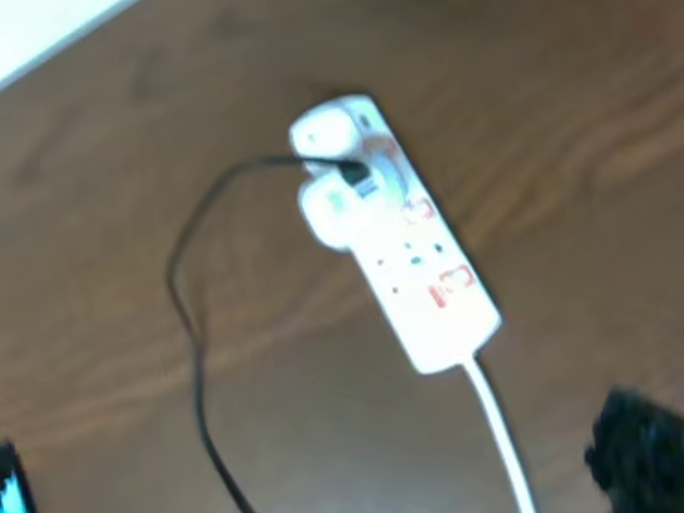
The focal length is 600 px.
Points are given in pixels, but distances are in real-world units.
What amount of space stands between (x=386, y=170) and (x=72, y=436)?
335 millimetres

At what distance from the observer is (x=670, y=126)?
1.408ft

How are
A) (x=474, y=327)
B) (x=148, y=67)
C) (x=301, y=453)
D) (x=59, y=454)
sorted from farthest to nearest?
(x=148, y=67), (x=59, y=454), (x=301, y=453), (x=474, y=327)

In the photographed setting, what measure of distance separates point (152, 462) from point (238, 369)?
102 millimetres

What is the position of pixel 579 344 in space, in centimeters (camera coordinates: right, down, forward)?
(15.6, 5.8, 41.9)

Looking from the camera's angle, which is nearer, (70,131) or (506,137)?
(506,137)

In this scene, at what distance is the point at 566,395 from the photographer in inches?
16.37

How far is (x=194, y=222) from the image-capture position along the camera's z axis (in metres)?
0.486

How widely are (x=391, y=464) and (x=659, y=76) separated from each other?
326 mm

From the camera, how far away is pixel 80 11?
521 millimetres

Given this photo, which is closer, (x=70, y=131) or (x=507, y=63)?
(x=507, y=63)

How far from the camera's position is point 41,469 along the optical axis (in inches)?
18.85

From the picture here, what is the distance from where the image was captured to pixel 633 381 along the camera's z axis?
16.16 inches

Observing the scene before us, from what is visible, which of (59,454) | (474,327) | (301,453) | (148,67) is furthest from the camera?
(148,67)

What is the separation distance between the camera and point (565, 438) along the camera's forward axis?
0.412m

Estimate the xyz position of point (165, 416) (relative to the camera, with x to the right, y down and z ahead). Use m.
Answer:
(-0.141, 0.127, 0.466)

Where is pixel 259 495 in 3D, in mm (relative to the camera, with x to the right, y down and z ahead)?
(-62, 177, 443)

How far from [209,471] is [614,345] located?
30.0cm

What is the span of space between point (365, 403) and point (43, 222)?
0.326 meters

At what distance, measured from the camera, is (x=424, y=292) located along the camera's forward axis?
0.417m

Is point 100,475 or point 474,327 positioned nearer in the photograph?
point 474,327

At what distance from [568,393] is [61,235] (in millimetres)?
423

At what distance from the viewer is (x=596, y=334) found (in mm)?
419
